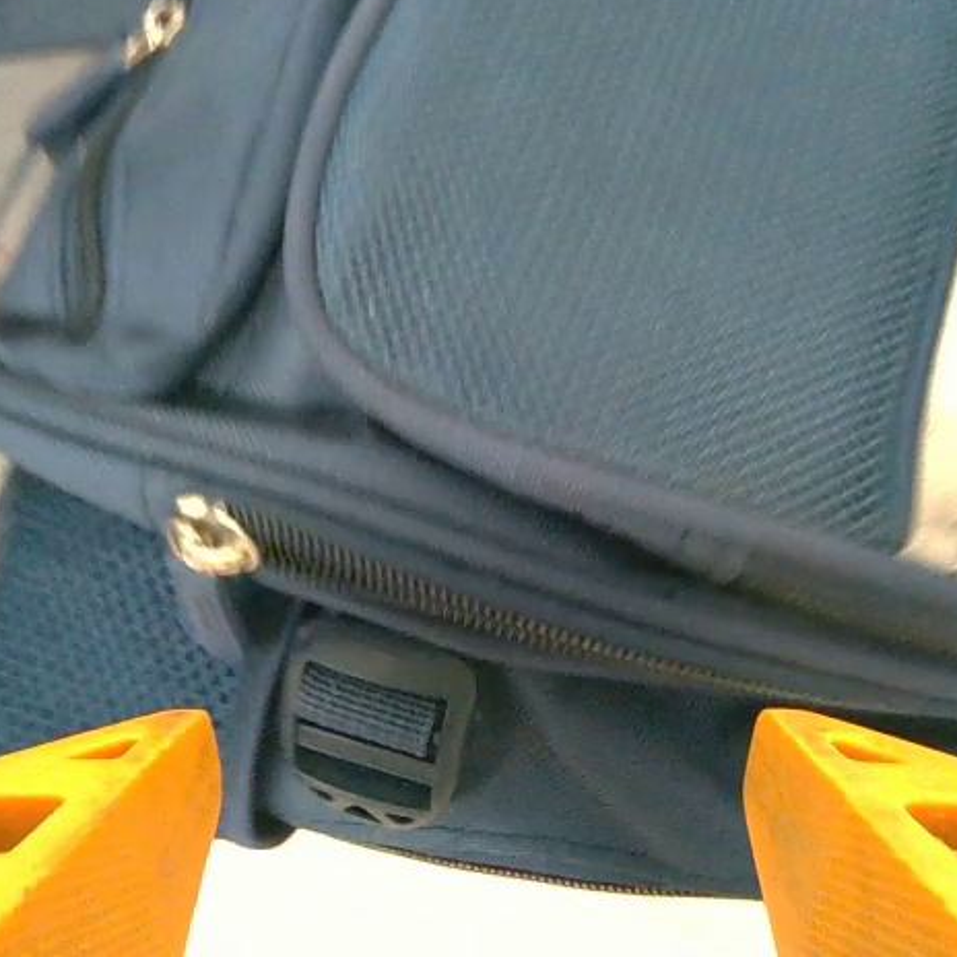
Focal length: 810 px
Q: If this shot were displayed mirrored, like a selfie preview, is the closed zipper near (205,535) on the right or left of the black strap buckle near (370,731)?
A: right
Q: Panning a tight window horizontally from the closed zipper near (205,535) toward the black strap buckle near (370,731): is that a pan to the left or right?
A: right
